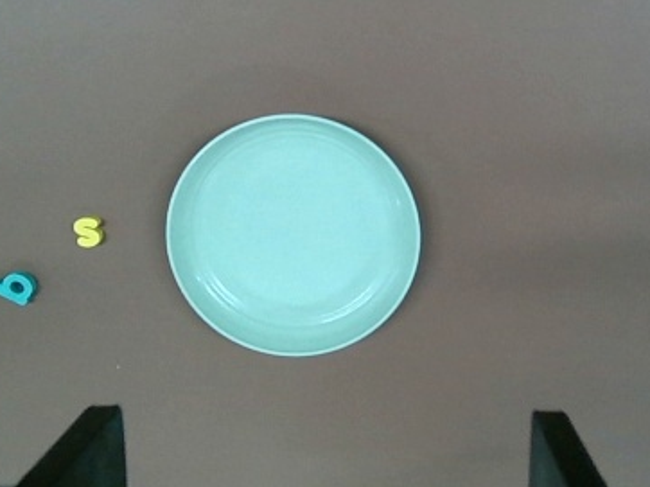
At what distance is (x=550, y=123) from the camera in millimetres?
531

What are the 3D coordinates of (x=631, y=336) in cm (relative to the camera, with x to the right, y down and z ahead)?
(26.2, 8.0, 58.4)

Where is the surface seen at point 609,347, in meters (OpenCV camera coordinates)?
(0.244, 0.089, 0.588)

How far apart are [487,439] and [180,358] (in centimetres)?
27.6

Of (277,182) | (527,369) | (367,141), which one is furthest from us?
(527,369)

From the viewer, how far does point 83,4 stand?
0.522 metres

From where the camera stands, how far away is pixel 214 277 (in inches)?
22.81

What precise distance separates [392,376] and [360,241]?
126mm

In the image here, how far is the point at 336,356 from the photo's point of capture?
604 millimetres

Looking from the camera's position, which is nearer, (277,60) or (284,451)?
(277,60)

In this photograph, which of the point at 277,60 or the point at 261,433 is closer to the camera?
the point at 277,60

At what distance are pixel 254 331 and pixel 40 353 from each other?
0.186 m

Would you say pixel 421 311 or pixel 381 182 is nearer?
pixel 381 182

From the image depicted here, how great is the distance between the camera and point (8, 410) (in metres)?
0.635

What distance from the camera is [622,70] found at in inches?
20.27

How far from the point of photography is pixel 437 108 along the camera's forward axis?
53.2 centimetres

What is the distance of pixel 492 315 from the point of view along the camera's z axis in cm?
58.5

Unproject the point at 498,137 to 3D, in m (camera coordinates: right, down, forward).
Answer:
(0.137, -0.084, 0.537)

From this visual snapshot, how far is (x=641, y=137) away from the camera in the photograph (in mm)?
530

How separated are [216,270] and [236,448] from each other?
0.168 metres

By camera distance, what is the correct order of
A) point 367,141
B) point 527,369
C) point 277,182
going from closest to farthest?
point 367,141
point 277,182
point 527,369

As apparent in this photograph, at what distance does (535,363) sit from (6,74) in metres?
0.489

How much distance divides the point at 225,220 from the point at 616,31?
341 mm
